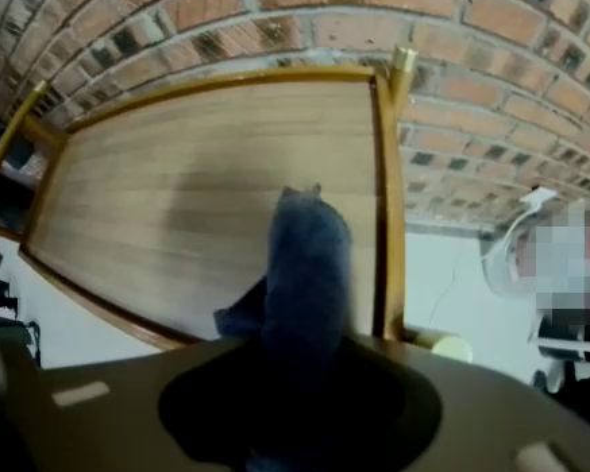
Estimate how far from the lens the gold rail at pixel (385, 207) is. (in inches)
5.4 inches
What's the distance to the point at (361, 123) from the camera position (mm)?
167 millimeters
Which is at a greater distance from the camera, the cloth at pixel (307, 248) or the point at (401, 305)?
the point at (401, 305)
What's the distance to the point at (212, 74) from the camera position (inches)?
10.4 inches
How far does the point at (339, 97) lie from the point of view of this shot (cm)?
18.2 centimeters
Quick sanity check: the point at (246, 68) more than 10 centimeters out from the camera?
yep
